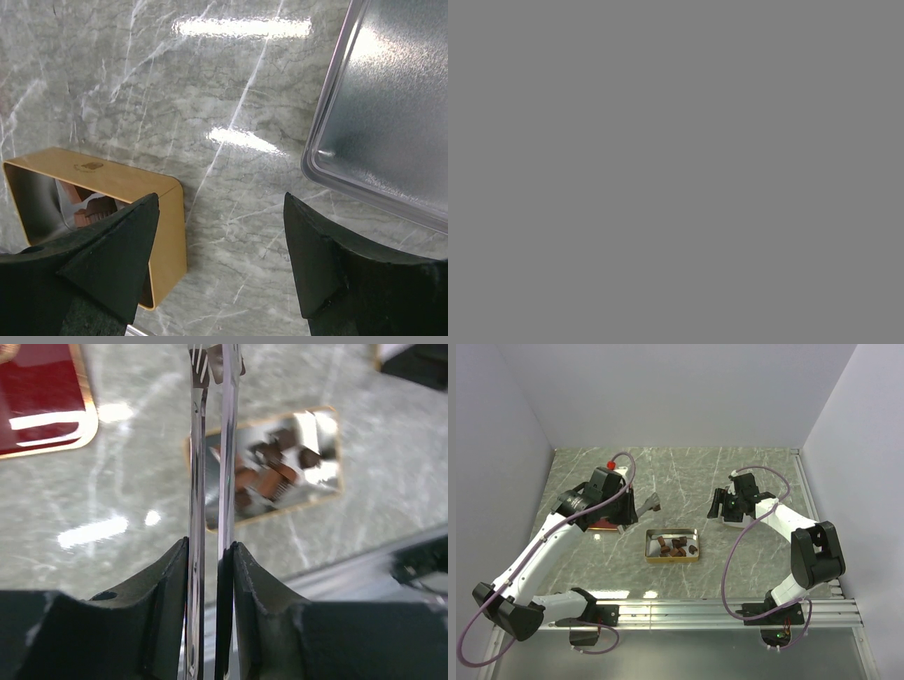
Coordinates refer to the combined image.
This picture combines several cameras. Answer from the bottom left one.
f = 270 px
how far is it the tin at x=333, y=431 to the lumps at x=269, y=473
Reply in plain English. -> approx 12.1 centimetres
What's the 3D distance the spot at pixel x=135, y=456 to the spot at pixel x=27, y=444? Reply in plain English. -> Estimated: 11.5 centimetres.
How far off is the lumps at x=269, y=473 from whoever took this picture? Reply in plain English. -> Roughly 36.1 centimetres from the viewpoint.
